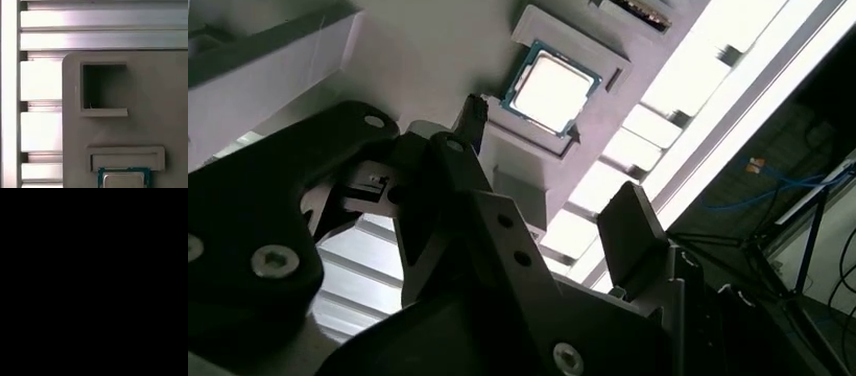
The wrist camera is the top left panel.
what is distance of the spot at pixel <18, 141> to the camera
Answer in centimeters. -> The spot at pixel <18, 141> sits about 24 centimeters away.
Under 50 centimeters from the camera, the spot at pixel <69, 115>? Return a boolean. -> true
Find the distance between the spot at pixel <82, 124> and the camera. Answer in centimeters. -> It's about 23 centimeters away.
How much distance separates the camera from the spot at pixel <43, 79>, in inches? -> Depth: 10 inches.
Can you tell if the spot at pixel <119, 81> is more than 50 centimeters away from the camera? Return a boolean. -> false
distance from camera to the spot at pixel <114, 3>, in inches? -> I'd estimate 10 inches.
